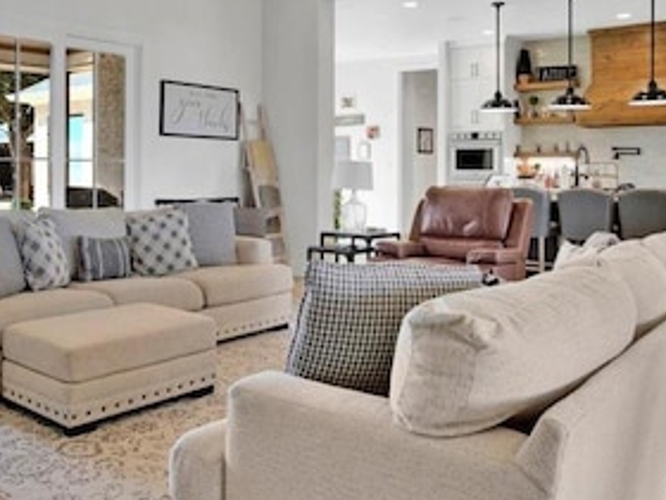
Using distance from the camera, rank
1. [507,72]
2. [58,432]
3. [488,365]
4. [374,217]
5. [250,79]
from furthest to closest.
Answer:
[374,217], [507,72], [250,79], [58,432], [488,365]

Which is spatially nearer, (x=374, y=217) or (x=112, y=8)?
(x=112, y=8)

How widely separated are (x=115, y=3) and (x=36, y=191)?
1713mm

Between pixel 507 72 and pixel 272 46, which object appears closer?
pixel 272 46

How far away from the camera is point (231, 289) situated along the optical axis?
15.2 feet

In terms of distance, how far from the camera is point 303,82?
7.27 m

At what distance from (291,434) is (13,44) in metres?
4.82

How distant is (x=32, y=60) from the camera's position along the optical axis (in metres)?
5.58

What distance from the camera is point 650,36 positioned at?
8808 mm

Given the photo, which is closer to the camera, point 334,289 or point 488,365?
point 488,365

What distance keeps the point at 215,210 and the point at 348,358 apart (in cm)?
339

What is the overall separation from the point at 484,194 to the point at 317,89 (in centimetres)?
208

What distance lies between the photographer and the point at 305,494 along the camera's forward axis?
1.69 meters

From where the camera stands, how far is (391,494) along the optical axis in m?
1.57

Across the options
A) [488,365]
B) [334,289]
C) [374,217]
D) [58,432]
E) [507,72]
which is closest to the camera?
[488,365]

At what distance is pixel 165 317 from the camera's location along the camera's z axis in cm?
347

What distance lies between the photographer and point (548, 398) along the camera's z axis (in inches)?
63.8

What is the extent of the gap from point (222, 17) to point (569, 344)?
6.11 m

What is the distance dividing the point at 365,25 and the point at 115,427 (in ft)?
21.3

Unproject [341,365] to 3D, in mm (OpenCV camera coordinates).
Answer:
(11, 270, 1871)

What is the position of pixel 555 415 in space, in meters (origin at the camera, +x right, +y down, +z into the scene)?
(0.37, 0.28, 1.41)

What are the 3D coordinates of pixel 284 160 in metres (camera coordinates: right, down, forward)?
(-0.50, -0.89, 7.47)

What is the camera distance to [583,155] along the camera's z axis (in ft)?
32.4
